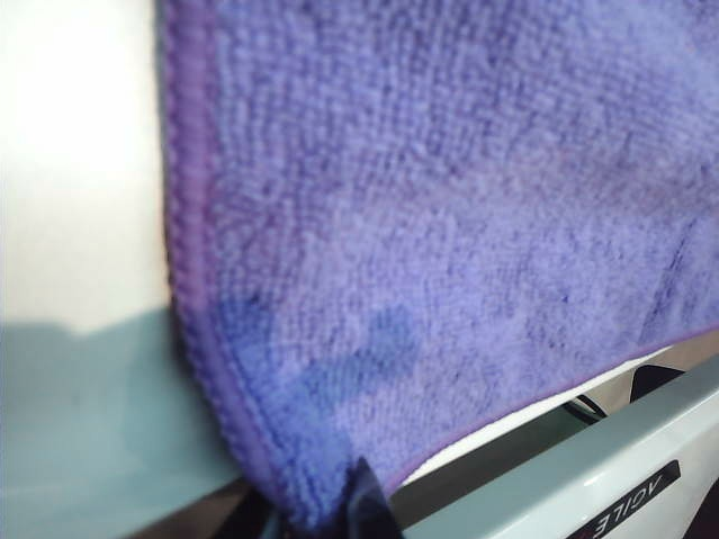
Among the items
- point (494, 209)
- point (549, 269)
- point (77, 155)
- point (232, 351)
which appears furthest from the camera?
point (549, 269)

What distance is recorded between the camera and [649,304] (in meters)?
0.167

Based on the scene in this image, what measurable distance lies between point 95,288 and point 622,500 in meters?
0.307

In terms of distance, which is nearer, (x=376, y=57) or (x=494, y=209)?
(x=376, y=57)

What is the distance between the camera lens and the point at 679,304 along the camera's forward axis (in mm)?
179

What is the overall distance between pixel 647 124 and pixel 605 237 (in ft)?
0.114

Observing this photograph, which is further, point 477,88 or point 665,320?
point 665,320

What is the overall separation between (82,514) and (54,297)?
41mm

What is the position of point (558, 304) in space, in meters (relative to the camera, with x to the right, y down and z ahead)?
(0.052, 0.009, 0.133)

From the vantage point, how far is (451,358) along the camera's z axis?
11.7 cm

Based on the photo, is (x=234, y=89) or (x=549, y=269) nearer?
(x=234, y=89)

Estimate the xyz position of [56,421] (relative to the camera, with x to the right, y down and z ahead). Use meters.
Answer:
(-0.043, 0.022, 0.074)

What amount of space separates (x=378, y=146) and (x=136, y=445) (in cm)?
6.1

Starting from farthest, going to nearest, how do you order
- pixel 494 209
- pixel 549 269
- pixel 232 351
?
pixel 549 269 > pixel 494 209 > pixel 232 351

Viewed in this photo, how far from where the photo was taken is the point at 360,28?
0.222ft

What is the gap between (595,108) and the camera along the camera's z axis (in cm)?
9.6

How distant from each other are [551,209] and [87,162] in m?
0.092

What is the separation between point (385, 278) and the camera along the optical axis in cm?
9.5

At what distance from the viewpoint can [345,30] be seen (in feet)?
0.219

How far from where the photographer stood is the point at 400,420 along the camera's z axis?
116 millimetres

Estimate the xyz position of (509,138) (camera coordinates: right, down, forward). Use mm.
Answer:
(26, -23, 90)

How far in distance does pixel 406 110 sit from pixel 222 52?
0.028 meters

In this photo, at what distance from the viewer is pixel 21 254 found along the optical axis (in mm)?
62
